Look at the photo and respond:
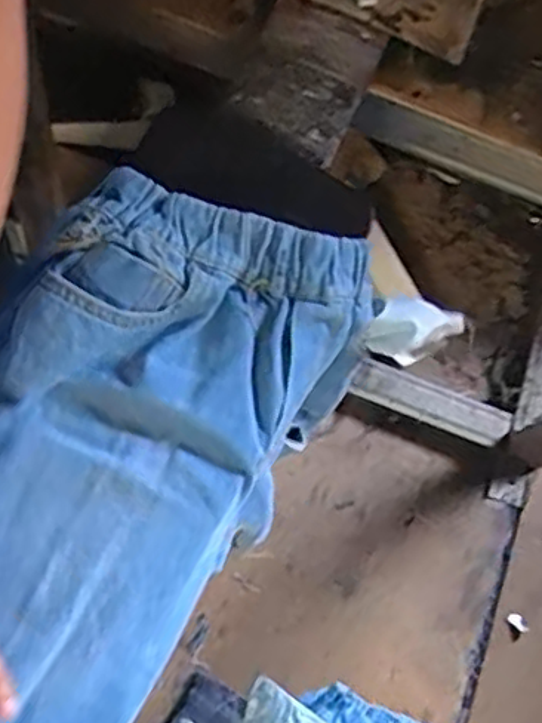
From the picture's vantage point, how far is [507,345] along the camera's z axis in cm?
149.7

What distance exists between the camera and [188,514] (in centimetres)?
53.2

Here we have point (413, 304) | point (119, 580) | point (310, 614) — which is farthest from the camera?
point (310, 614)

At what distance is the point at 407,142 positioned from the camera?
2.453ft

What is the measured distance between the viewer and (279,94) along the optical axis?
0.612 meters

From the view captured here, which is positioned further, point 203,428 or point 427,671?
point 427,671

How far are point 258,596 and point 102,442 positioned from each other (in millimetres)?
906

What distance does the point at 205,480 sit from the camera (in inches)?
21.08

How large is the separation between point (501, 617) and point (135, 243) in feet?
3.675

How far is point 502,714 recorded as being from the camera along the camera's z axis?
1.421 m

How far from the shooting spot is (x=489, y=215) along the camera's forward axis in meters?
1.519

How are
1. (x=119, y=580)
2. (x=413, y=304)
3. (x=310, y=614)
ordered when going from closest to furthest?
(x=119, y=580)
(x=413, y=304)
(x=310, y=614)

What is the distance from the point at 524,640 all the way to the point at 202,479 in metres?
1.072

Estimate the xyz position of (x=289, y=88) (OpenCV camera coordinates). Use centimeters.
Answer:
(1.4, -20.7, 61.3)

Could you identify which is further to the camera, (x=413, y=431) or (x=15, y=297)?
(x=413, y=431)

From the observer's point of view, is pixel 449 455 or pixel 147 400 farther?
pixel 449 455

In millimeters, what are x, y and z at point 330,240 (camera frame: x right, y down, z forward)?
(41, -83, 566)

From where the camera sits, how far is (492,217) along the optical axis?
1520 mm

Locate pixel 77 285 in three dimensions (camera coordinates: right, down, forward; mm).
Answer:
(-124, -49, 518)

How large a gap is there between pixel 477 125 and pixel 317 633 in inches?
36.67

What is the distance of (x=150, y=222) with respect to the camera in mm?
542

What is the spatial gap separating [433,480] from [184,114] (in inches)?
29.46

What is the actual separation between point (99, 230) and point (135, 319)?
0.067 meters
